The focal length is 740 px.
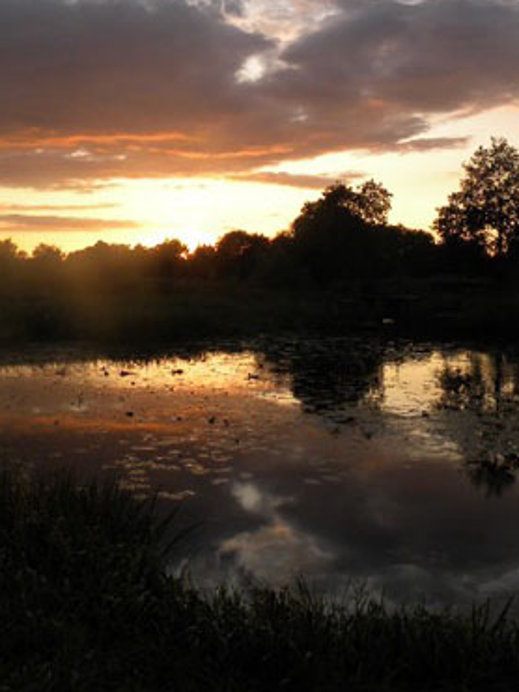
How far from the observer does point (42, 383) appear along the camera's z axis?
2385cm

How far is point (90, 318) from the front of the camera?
133 ft

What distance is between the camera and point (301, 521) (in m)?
12.1

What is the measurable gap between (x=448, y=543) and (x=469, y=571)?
0.95 m

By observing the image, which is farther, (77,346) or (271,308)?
(271,308)

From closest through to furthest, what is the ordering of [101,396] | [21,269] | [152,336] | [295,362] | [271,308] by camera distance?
1. [101,396]
2. [295,362]
3. [152,336]
4. [271,308]
5. [21,269]

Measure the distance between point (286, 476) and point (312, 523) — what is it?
2.40 m

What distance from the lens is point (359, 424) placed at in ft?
61.7

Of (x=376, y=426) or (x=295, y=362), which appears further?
(x=295, y=362)

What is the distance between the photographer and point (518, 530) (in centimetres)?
1195

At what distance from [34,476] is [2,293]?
40.6 m

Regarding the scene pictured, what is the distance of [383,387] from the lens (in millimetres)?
24571

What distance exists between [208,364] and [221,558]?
1933 centimetres

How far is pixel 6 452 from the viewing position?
14.8m

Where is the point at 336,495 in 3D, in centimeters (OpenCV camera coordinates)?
(135, 261, 1340)

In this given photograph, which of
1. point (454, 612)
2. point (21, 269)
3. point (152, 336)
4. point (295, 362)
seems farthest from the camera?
point (21, 269)

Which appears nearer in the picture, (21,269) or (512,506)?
(512,506)

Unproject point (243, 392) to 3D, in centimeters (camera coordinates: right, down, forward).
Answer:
(-50, 144, 2314)

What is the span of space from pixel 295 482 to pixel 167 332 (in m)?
26.7

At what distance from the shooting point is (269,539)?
1128cm

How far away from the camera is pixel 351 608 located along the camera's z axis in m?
9.23

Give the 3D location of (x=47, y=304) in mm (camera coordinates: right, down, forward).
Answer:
(-12946, -2479, 44328)

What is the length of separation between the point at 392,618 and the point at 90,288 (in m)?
54.7
